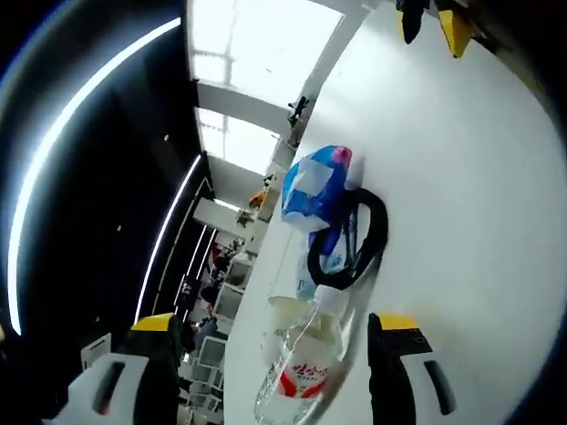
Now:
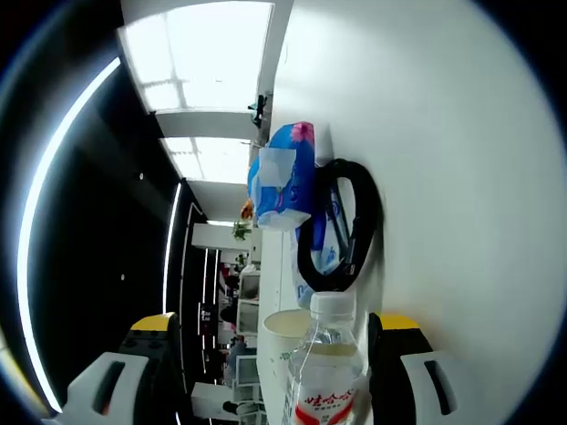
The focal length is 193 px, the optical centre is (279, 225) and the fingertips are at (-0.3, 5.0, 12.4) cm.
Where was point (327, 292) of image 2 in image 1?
[329, 287]
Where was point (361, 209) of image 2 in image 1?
[372, 233]
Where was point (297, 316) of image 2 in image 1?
[294, 304]
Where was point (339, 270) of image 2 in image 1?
[343, 273]
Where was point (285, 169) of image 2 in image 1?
[320, 182]
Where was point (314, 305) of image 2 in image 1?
[319, 294]
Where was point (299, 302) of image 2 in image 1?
[297, 293]
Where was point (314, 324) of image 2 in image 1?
[315, 308]
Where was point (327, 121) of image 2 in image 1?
[364, 152]
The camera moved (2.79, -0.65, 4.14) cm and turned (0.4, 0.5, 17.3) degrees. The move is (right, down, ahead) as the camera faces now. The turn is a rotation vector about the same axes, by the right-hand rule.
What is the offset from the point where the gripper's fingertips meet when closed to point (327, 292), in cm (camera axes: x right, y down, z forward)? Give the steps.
Match in image 1: (329, 287)
Lens distortion: too large to triangulate
Estimated depth ~ 13.5 cm
Right of the camera ~ 3.6 cm
Down from the camera ~ 5.0 cm
From the fingertips = (right, down, depth) - fingertips = (3.6, 5.0, 13.5) - (-0.3, 5.0, 12.4) = (3.9, 0.0, 1.1) cm
If I closed now, would that point be between the fingertips? maybe
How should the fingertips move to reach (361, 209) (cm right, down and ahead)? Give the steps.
Match in image 1: (372, 233)
Lens distortion: small
Without the rotation = (372, 233) rotated by (-0.4, -0.5, -17.3) degrees = (368, 207)
Disparity in x = 368 - 361 = 7 px, too small to triangulate
Estimated depth ~ 13.6 cm
Right of the camera ~ 6.2 cm
Down from the camera ~ -1.2 cm
From the fingertips = (right, down, depth) - fingertips = (6.2, -1.2, 13.6) - (-0.3, 5.0, 12.4) = (6.5, -6.2, 1.2) cm
If I closed now, would that point be between the fingertips? no
